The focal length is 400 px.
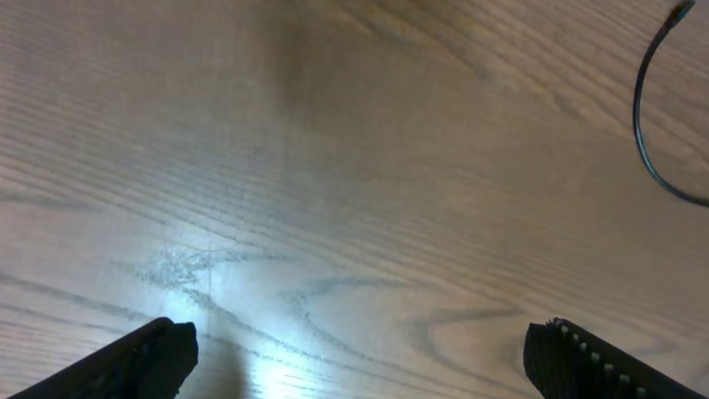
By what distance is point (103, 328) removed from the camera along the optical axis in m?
0.292

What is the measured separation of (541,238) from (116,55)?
0.367 m

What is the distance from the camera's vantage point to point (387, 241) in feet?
1.068

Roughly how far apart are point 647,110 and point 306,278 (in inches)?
13.63

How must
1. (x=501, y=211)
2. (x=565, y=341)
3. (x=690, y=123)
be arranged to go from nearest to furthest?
(x=565, y=341) < (x=501, y=211) < (x=690, y=123)

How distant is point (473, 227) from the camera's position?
1.113ft

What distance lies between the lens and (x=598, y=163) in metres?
0.355

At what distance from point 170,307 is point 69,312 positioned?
0.068m

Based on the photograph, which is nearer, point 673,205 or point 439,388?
point 439,388

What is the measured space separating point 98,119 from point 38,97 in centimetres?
3.7

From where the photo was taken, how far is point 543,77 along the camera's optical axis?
0.332 meters

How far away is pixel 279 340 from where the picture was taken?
0.320 meters

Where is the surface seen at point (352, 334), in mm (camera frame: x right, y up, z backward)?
(-2, -114, -331)

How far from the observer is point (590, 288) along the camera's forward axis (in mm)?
373

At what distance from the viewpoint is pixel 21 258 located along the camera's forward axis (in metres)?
0.275

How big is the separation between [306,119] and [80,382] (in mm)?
250

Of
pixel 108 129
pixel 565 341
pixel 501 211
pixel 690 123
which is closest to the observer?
pixel 565 341

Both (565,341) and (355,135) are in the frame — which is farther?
(355,135)

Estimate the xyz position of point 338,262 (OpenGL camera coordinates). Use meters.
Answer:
(-0.013, -0.051, -0.320)

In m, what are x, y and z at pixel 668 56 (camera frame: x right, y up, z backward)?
(0.289, 0.132, -0.353)

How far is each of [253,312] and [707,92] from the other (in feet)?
1.520

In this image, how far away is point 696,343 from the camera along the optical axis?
1.351ft

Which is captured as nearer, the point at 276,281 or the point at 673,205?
the point at 276,281
